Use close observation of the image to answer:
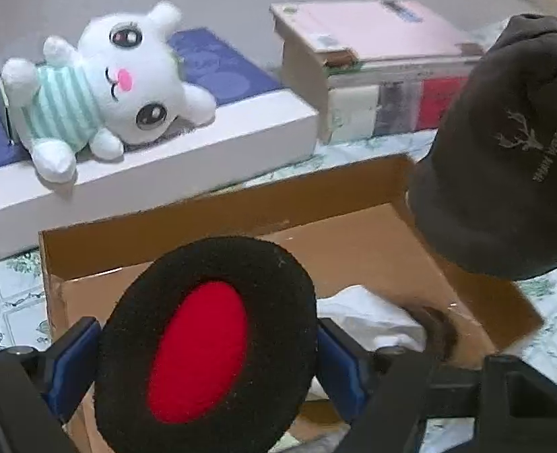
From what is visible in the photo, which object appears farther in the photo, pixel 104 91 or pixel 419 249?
pixel 419 249

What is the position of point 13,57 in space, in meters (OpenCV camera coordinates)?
(-0.408, -0.264, 0.674)

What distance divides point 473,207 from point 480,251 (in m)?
0.023

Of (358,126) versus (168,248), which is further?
(358,126)

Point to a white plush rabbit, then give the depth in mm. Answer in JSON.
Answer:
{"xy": [113, 95], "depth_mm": 398}

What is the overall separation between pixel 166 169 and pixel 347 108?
0.226m

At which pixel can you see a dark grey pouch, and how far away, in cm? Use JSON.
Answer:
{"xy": [530, 176], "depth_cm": 20.8}

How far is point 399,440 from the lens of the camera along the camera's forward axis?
0.071 m

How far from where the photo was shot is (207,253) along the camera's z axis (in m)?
0.158

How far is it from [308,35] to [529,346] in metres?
0.403

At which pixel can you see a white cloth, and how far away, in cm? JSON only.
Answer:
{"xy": [369, 317], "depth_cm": 33.3}

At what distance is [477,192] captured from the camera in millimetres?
232

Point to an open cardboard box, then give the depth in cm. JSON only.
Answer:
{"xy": [287, 209], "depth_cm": 44.8}

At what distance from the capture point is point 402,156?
46.3cm

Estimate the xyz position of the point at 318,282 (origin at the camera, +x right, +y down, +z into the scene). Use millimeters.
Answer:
(35, 48, 427)

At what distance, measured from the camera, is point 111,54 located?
1.287 ft

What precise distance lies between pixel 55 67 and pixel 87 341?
33.3 centimetres

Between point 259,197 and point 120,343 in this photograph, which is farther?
point 259,197

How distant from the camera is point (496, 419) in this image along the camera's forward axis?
0.074 m

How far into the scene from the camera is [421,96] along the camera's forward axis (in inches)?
23.06

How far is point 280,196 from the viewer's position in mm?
433
